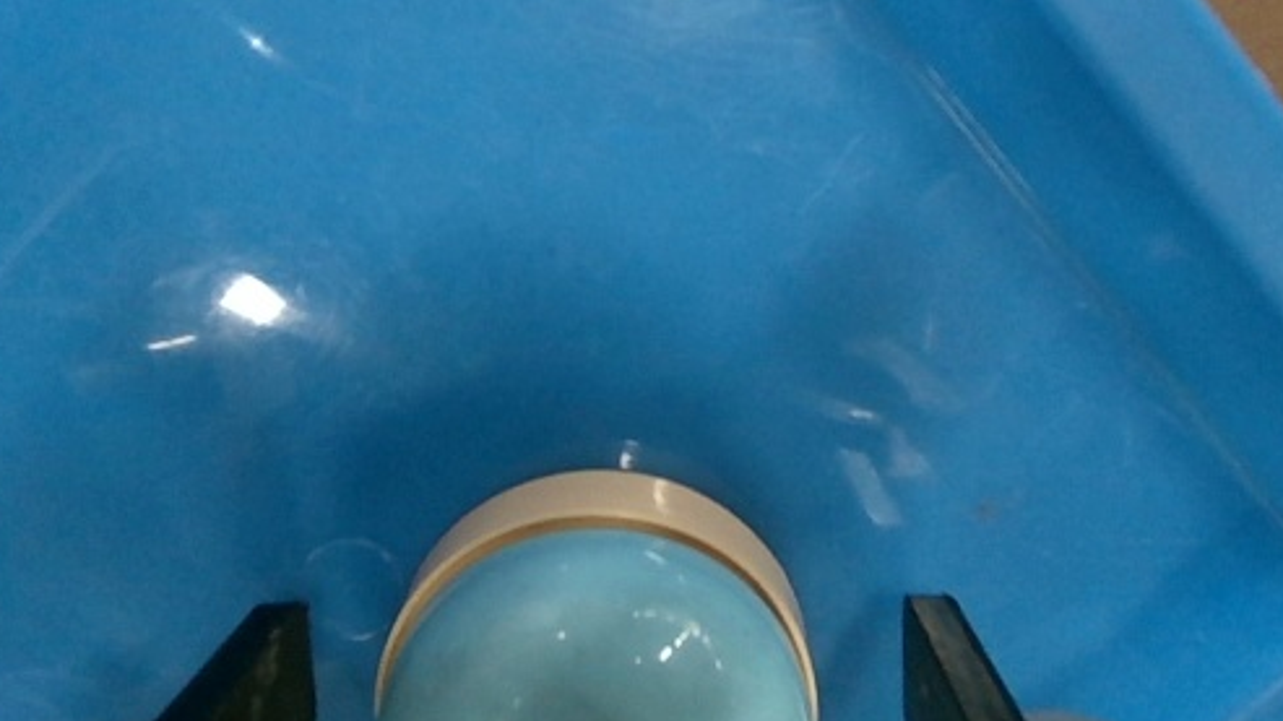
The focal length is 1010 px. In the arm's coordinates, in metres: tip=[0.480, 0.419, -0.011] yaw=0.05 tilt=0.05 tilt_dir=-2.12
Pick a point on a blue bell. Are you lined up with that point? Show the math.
Blue bell: pixel (597, 678)
Spot straight below the gripper: (608, 618)
Error right in the image ≈ 0.002 m
Error up in the image ≈ 0.014 m (measured in the arm's xy plane; from this camera angle, the point appears below the landing spot)
Image right, in the arm's axes = (cos(yaw), sin(yaw)) = (cos(0.05), sin(0.05)) = (0.999, 0.050)
Image up, in the arm's axes = (-sin(yaw), cos(yaw)) = (-0.050, 0.999)
Move = error right · image right + error up · image up = 0.002 · (0.999, 0.050) + 0.014 · (-0.050, 0.999) = (0.001, 0.014) m
New position = tip + move = (0.480, 0.419) + (0.001, 0.014) = (0.481, 0.433) m
Distance to move = √(0.001² + 0.014²) = 0.014 m
Lined up (within 0.02 m)? 0.014 < 0.02, so yes
